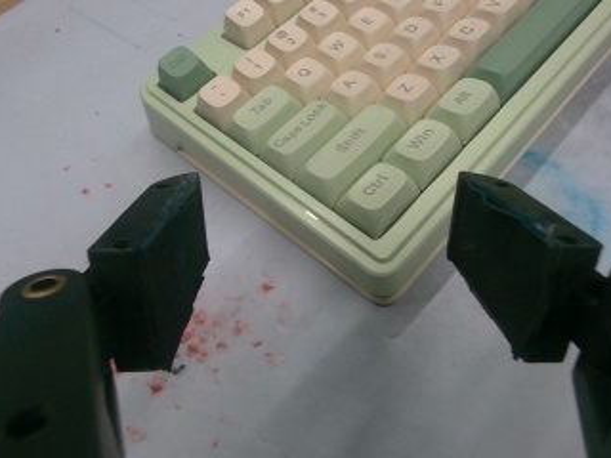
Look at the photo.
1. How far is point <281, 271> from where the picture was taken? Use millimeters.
Approximately 154 millimeters.
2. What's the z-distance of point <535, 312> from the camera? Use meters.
Roughly 0.078 meters.
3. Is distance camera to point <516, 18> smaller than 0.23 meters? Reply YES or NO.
YES
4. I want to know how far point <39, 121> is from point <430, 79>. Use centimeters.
Roughly 21.7 centimeters.
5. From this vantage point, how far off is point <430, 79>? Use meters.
I'd say 0.151 meters.
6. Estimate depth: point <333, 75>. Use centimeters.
Roughly 16.3 centimeters.
